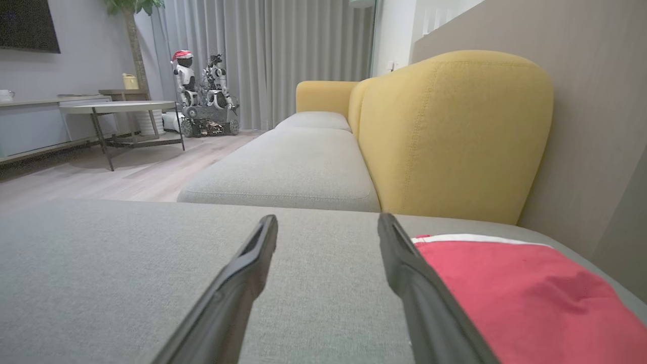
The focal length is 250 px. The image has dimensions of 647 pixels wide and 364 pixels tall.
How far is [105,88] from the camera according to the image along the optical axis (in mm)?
2666

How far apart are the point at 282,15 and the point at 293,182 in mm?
3514

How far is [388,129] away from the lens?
704 mm

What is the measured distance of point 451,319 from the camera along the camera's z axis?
5.9cm

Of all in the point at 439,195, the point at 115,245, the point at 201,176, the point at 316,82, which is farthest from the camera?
the point at 316,82

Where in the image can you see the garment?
[511, 298]

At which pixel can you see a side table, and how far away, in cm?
[120, 108], 183.0 cm

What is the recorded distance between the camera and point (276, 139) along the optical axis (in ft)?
3.74

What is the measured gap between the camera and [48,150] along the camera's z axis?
190.0 centimetres

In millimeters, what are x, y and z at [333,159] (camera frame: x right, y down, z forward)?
(34, -76, 863)

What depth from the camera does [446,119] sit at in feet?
1.67

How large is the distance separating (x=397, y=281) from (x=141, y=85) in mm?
3888

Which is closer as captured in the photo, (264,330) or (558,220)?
(264,330)

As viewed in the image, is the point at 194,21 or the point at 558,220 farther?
the point at 194,21

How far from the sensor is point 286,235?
14.54 inches

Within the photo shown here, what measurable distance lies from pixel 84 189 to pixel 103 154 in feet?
3.39

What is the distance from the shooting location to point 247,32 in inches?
136.87

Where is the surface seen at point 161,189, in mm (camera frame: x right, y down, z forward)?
(-998, 46, 1530)

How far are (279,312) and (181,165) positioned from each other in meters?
2.12
